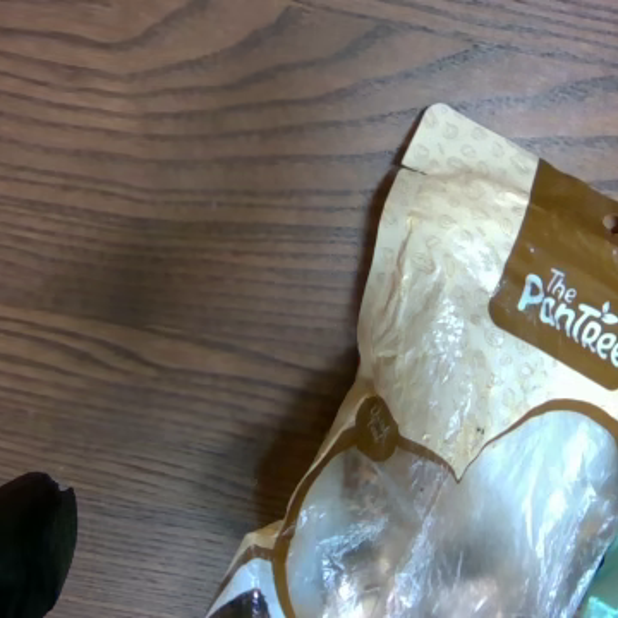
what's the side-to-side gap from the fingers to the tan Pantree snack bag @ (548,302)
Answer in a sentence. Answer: The arm's lateral step to align the jaws with the tan Pantree snack bag @ (548,302) is 7.1 centimeters right.
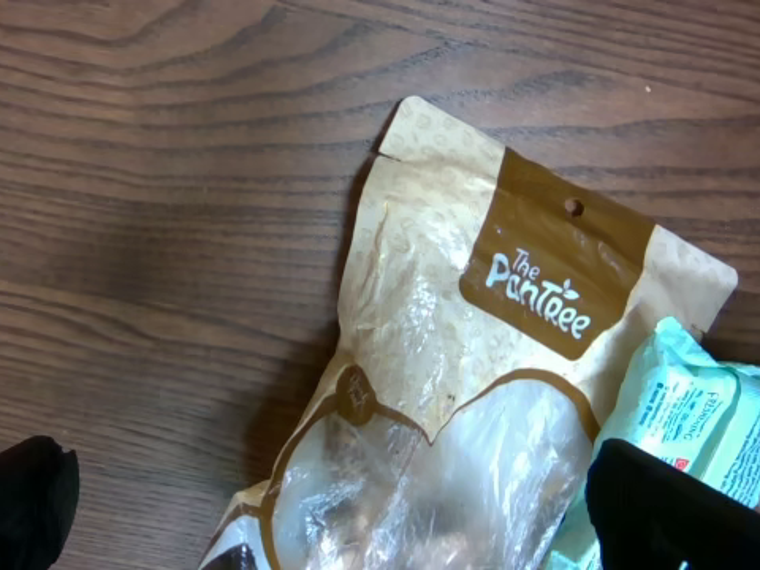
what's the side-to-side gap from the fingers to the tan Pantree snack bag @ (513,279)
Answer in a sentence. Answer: The arm's lateral step to align the jaws with the tan Pantree snack bag @ (513,279) is 7.1 centimeters right.
